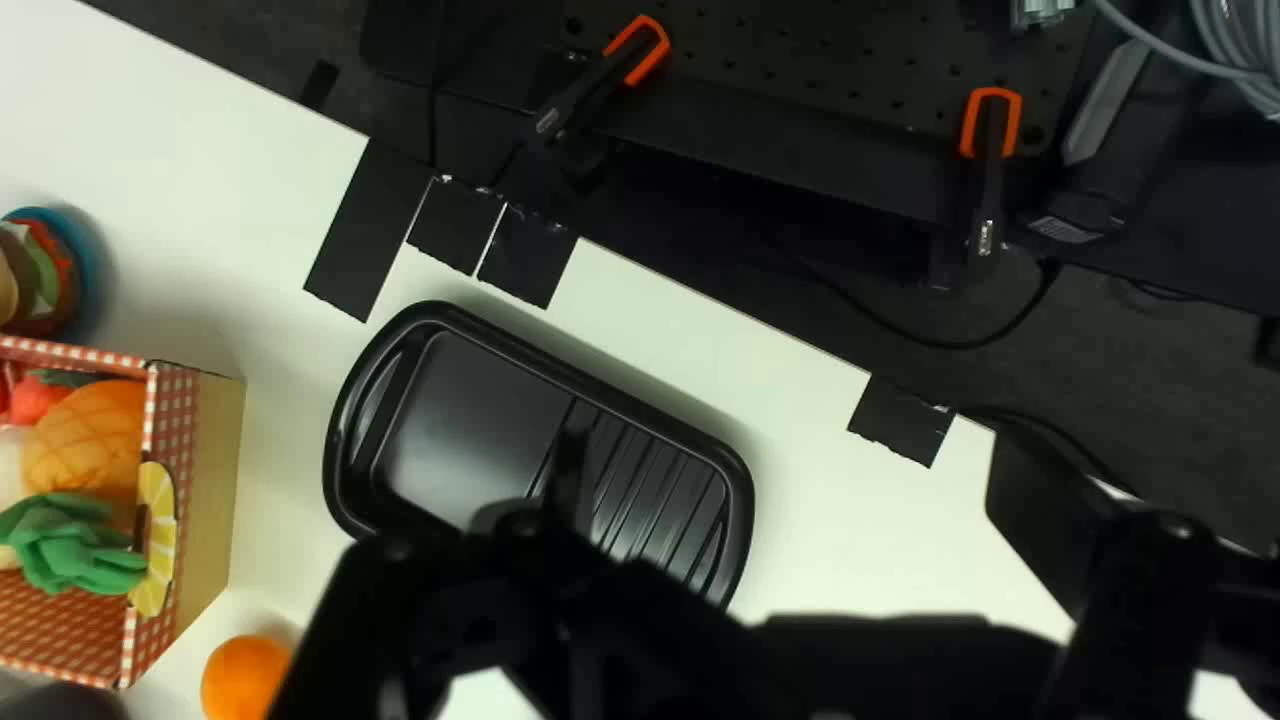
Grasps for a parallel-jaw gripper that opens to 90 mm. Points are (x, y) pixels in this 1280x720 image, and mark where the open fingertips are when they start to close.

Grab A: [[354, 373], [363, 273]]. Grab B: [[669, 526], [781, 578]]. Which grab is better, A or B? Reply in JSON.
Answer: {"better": "B", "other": "finger_hits_object"}

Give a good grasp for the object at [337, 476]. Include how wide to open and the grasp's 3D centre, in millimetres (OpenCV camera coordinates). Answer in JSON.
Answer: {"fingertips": [[550, 402], [558, 330]], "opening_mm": 44, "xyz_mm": [-54, 2, 441]}

